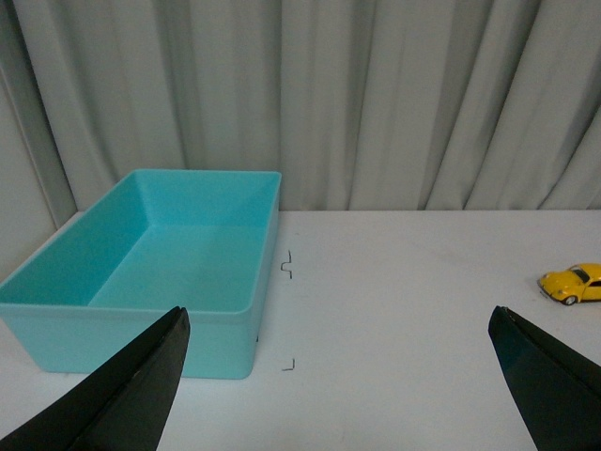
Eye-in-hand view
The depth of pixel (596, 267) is 474 mm.
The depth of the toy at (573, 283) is 464 mm.
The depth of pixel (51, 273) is 403 mm.
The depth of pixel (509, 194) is 629 mm.
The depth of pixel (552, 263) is 568 mm.
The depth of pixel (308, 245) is 591 mm.
